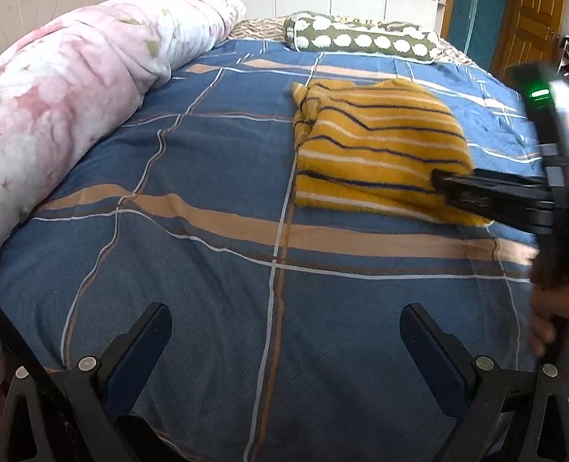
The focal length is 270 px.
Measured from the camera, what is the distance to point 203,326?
0.174m

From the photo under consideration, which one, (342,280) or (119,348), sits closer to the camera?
(119,348)

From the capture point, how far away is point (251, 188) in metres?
0.270

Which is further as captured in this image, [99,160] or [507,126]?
[507,126]

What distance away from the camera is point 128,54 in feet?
0.994

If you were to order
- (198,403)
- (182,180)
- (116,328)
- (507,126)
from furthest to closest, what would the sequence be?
1. (507,126)
2. (182,180)
3. (116,328)
4. (198,403)

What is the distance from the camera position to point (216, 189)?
27.0 cm

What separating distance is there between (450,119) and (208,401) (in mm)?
369

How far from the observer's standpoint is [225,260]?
0.692 feet

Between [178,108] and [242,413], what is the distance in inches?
17.17

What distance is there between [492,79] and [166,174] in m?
0.945

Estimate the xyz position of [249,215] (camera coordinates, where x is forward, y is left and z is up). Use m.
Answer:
(0.247, 0.032, 0.014)

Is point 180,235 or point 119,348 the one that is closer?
point 119,348

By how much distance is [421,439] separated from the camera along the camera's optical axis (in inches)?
4.93

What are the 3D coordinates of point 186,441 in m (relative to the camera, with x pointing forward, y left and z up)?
(0.130, 0.066, -0.140)

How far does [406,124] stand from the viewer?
25.6 cm

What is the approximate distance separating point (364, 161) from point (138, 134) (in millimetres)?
319

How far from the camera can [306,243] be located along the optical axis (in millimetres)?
227

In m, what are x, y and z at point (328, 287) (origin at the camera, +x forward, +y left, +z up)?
(0.201, -0.034, -0.043)

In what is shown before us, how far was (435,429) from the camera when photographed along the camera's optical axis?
0.127m

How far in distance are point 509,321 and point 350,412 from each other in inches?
6.28

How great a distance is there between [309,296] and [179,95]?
437 mm

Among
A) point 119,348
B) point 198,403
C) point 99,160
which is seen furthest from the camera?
point 99,160
